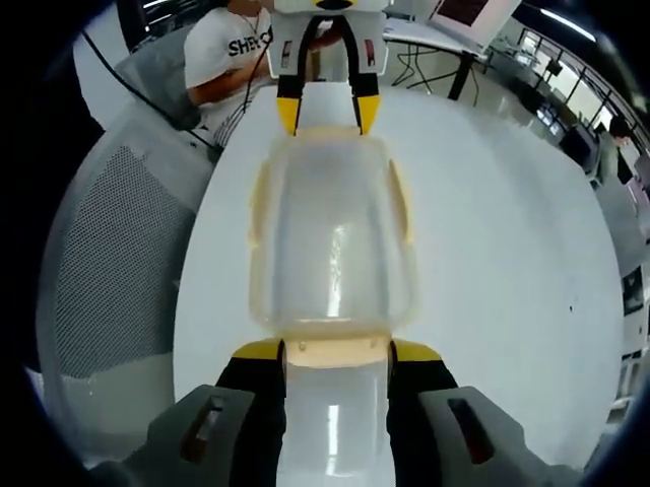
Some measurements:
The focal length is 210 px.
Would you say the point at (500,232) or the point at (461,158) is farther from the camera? the point at (461,158)
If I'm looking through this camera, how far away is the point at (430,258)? ~22.0 centimetres
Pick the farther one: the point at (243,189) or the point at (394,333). the point at (243,189)
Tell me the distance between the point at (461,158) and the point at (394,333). ~29.0 centimetres
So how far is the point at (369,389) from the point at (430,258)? ~15.1 centimetres
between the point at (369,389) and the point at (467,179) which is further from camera the point at (467,179)
